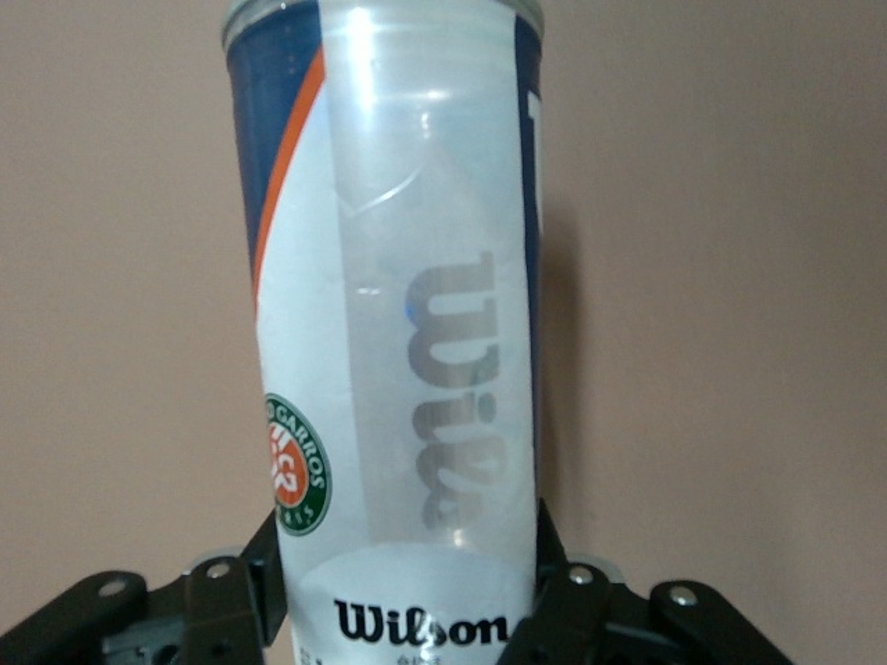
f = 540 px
Question: How should I move — left/right, up/down — so the gripper aims at the can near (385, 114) (inches)?
Answer: left by 0.0 in and up by 4.3 in

Question: How far does the can lie from the point of view of this shot (inches)?
Answer: 4.0 in

